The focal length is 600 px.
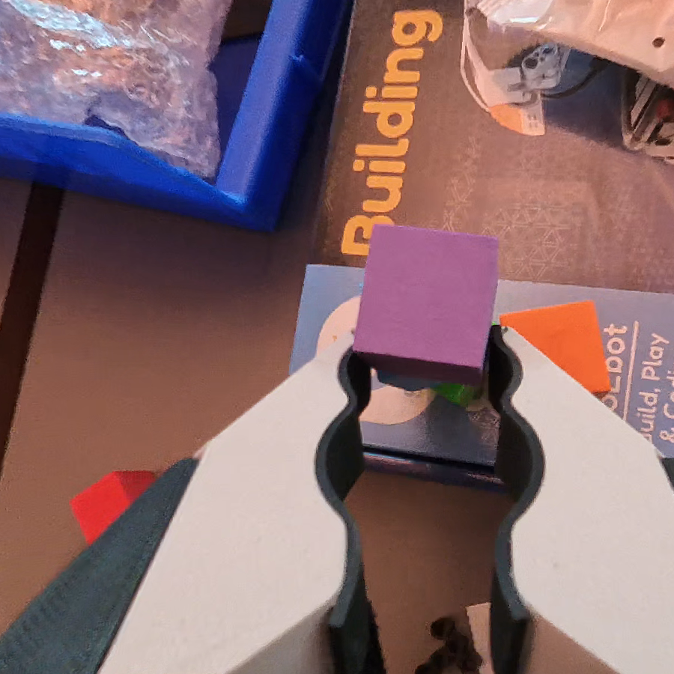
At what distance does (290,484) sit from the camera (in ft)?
0.29

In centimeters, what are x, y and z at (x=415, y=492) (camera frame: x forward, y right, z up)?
(24.1, 3.4, -6.4)

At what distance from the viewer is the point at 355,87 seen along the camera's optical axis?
0.22m

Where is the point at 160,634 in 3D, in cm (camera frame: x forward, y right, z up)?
(6.8, -1.9, -3.4)

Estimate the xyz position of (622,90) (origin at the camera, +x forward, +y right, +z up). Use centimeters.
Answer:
(18.8, 9.2, 7.8)

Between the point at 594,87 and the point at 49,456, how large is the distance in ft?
0.91

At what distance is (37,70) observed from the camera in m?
0.28

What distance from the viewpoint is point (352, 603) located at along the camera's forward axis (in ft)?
0.23

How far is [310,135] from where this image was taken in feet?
0.95

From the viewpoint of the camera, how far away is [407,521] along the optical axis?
0.24 m

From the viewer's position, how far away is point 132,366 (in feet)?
0.98

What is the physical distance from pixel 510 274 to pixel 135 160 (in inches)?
4.84

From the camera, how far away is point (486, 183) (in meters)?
0.20

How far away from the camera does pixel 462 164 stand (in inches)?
7.96
